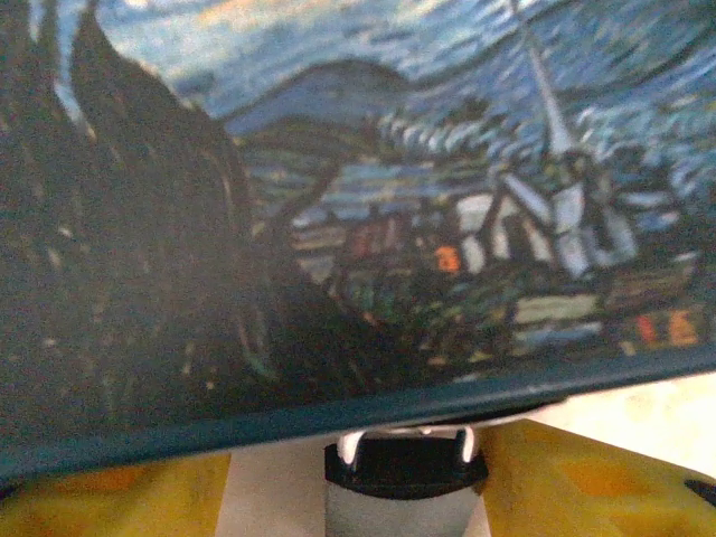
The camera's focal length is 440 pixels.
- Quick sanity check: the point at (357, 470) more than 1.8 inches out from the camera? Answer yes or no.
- Yes
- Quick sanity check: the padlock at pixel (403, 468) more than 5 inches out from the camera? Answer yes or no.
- No
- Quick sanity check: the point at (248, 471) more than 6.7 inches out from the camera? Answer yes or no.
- No
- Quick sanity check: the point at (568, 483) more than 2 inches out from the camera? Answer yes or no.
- Yes
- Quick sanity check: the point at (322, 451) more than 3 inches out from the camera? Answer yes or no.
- Yes
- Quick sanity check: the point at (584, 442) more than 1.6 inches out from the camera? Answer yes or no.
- Yes
